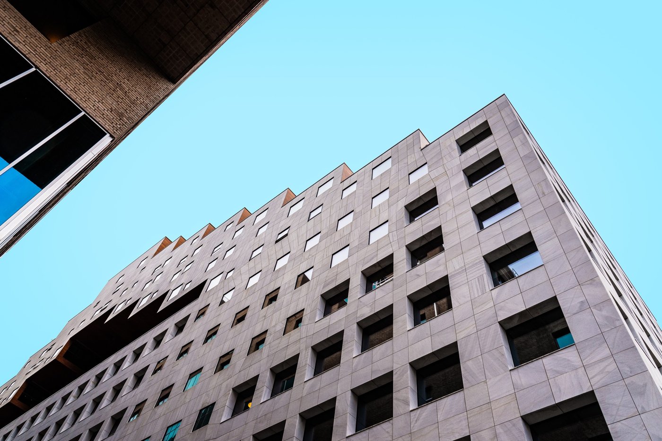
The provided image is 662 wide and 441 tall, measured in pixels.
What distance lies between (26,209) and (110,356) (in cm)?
3536

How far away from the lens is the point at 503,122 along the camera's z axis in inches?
1136

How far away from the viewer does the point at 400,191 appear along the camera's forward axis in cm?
3038

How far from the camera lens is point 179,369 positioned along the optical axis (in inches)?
1252

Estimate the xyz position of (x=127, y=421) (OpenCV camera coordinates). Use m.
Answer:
(-12.78, 12.70, 31.52)

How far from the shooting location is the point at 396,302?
2170cm

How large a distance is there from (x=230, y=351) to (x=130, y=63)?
17.3 m

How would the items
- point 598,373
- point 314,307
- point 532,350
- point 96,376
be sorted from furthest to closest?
point 96,376 → point 314,307 → point 532,350 → point 598,373

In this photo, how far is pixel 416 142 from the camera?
3506 centimetres

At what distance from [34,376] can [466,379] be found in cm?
5020

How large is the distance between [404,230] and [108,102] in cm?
1533

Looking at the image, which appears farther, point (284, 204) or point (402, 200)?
point (284, 204)

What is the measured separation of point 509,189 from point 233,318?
19073 mm

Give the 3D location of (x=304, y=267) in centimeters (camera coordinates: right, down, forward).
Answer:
(-163, 293, 3116)

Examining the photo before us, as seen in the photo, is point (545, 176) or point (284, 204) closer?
point (545, 176)

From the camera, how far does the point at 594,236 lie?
32.1 metres

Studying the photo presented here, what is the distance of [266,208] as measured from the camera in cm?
4831

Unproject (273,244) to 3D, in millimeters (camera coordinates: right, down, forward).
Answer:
(-4458, 1853, 38844)

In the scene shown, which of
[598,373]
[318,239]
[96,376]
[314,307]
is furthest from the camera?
[96,376]

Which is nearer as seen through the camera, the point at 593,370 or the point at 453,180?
the point at 593,370

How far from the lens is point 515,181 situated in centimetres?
2344

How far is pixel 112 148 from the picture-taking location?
60.9 ft

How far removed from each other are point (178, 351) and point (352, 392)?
19118mm
